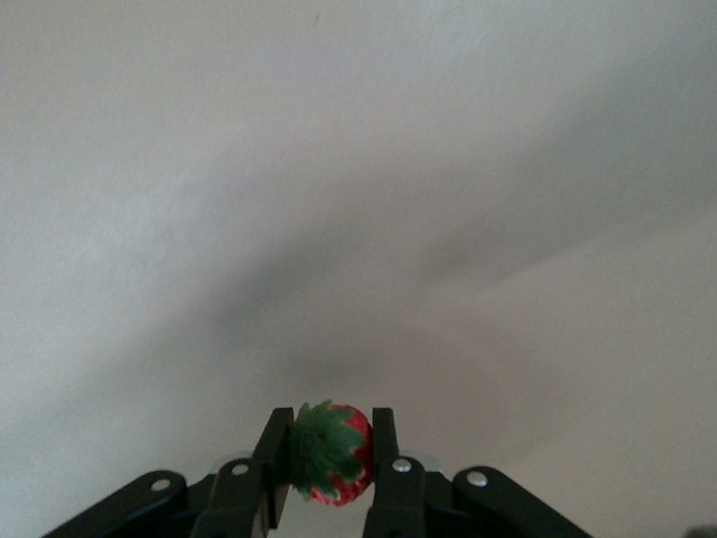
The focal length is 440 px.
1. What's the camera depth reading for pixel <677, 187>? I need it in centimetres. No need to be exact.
22 centimetres.
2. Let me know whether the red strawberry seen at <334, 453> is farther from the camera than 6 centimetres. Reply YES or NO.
YES.
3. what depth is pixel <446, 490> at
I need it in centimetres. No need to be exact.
11 centimetres.
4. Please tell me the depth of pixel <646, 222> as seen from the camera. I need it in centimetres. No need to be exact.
23 centimetres.
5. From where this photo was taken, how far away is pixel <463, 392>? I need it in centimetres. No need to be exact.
28 centimetres.
